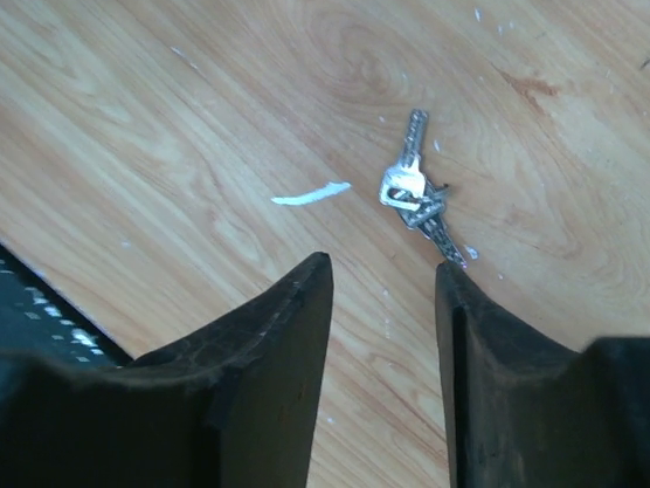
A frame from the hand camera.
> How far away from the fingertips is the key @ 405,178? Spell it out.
six centimetres
